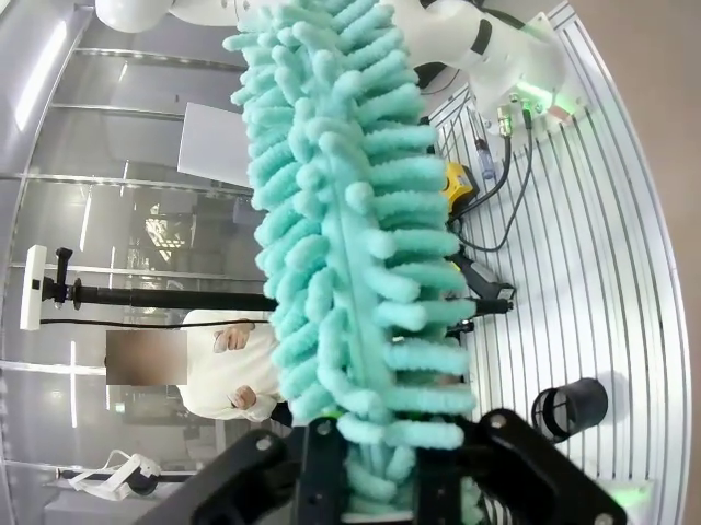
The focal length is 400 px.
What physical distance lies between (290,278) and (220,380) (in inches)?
56.51

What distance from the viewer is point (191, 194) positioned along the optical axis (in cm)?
270.4

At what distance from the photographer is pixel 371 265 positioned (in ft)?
0.362

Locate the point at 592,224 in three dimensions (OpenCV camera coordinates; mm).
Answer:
(374, -70, 530)

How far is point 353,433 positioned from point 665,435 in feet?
1.764

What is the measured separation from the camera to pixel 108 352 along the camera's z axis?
1249 mm

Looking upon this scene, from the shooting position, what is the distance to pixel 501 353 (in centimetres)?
68.7

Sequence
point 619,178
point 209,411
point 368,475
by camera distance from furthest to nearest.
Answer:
point 209,411
point 619,178
point 368,475

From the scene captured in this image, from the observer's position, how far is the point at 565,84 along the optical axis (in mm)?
551

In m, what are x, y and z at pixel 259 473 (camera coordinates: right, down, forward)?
(-0.027, 0.059, 0.101)

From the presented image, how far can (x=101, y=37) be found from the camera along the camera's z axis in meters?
2.588

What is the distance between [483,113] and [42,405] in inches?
105.02

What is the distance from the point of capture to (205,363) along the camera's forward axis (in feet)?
4.582

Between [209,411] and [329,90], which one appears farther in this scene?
[209,411]

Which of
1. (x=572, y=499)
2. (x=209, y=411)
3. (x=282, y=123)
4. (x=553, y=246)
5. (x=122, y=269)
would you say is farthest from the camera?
(x=122, y=269)

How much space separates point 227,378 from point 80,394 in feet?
4.406

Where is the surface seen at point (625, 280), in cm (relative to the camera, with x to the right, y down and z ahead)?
(39.6, 1.6, 47.2)

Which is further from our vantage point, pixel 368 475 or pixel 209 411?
pixel 209 411

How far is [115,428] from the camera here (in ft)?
6.474

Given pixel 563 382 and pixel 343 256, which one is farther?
pixel 563 382

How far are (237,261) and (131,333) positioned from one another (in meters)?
1.446

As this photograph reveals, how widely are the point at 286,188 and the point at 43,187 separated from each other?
3.025m

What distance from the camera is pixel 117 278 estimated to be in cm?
231.0
